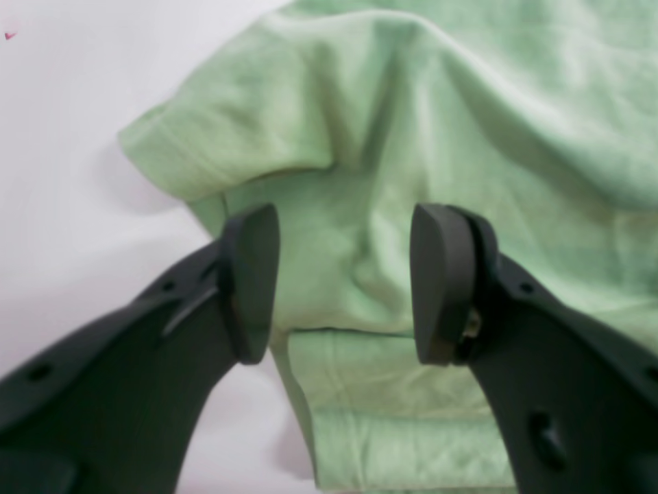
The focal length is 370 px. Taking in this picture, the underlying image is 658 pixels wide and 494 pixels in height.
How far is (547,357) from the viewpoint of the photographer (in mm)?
67

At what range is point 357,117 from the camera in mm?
142

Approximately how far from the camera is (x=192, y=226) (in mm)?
186

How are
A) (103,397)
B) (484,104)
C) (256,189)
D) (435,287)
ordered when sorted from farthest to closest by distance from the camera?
1. (256,189)
2. (484,104)
3. (435,287)
4. (103,397)

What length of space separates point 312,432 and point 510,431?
127 millimetres

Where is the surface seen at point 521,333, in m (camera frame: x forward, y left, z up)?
(0.074, -0.040, -0.018)

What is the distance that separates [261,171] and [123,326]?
0.306 ft

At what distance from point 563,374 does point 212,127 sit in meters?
0.132

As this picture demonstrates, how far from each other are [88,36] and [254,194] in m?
0.110

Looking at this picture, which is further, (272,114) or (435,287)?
(272,114)

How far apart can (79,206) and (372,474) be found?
0.658ft

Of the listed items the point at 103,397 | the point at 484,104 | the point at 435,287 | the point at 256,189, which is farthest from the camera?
the point at 256,189

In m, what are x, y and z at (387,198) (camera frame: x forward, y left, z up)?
(0.140, -0.022, 0.018)

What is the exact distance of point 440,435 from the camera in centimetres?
16.8

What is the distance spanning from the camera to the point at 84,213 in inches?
7.91

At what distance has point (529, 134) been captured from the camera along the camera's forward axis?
125 millimetres

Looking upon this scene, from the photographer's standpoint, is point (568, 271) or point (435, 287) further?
point (568, 271)

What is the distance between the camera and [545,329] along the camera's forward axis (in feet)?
0.219

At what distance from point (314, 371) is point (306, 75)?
4.64 inches

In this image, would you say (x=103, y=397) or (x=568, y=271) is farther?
(x=568, y=271)

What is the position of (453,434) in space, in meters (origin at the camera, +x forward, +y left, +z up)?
(0.167, -0.057, -0.086)

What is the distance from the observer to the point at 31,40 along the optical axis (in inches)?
7.48

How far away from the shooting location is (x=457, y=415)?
165 millimetres
